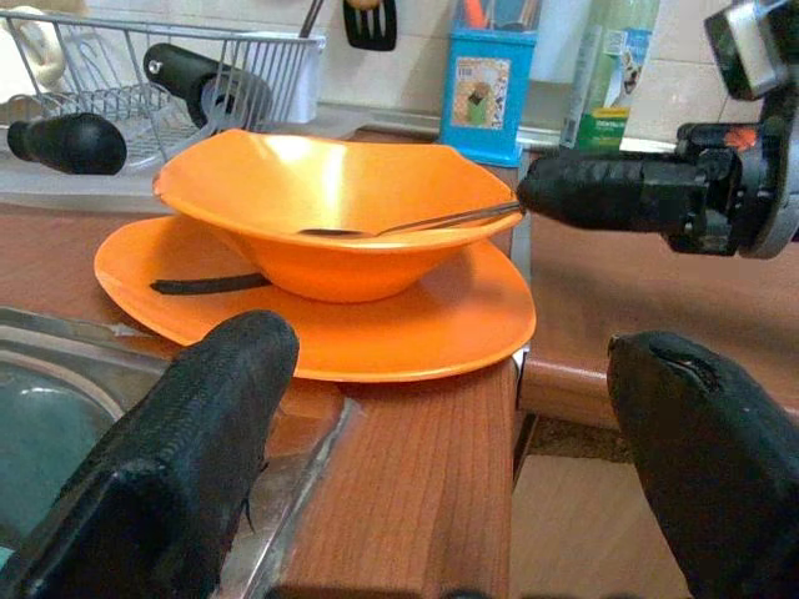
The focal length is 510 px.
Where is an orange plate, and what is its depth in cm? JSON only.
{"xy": [467, 315], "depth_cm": 26.9}
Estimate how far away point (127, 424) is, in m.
0.063
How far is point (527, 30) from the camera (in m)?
0.587
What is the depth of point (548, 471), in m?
0.311
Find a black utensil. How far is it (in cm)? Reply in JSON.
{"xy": [370, 30], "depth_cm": 71.1}
